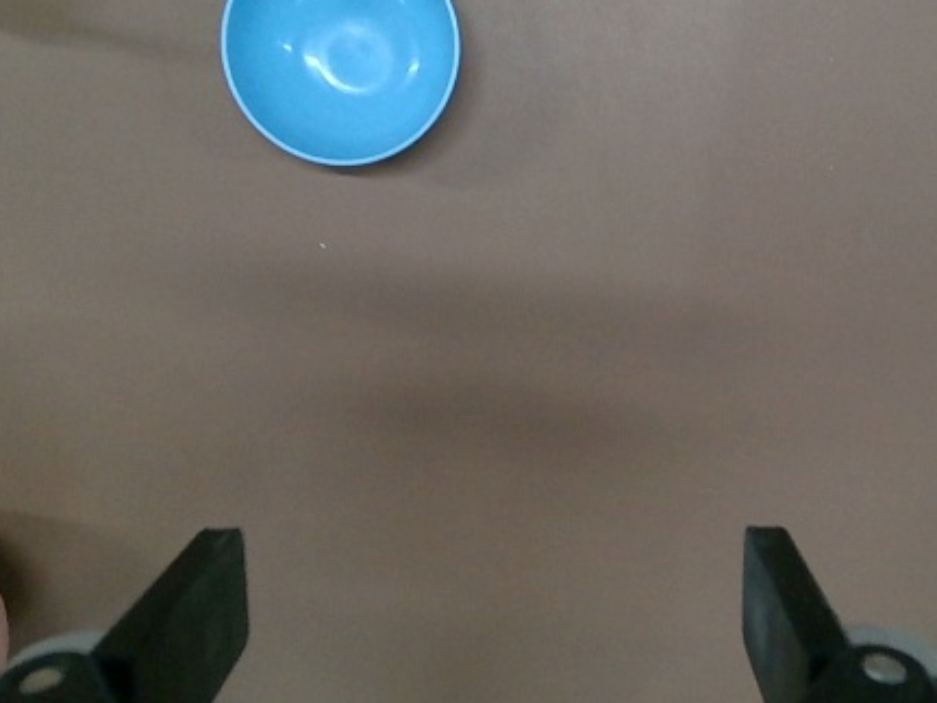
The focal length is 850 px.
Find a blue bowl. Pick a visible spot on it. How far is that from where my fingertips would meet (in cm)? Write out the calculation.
Where the fingertips would meet: pixel (497, 546), depth ≈ 16.4 cm
Blue bowl: pixel (342, 46), depth ≈ 51.2 cm
Ahead = object depth − fingertip depth = 51.2 − 16.4 = 34.8 cm
Right of the fingertips ≈ -11.6 cm
Down from the fingertips ≈ -17.2 cm
Total distance = √(ahead² + right² + down²) = √(34.8² + (-11.6)² + (-17.2)²) = 40.5 cm
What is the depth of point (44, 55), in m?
0.52
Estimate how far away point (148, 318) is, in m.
0.54
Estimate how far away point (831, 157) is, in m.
0.54
